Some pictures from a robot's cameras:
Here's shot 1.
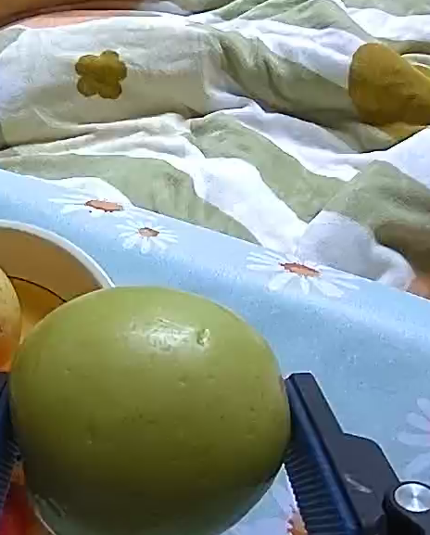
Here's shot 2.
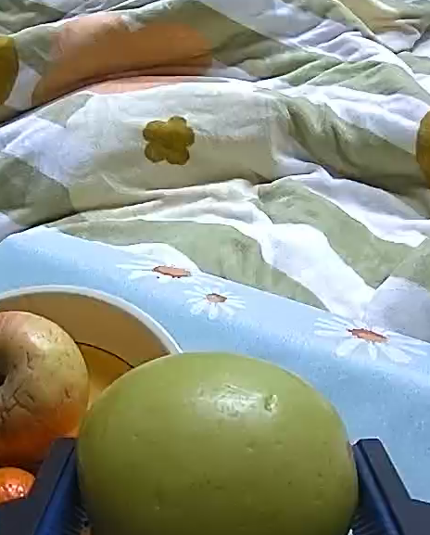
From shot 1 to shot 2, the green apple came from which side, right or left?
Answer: left
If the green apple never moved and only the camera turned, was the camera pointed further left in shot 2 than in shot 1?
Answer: yes
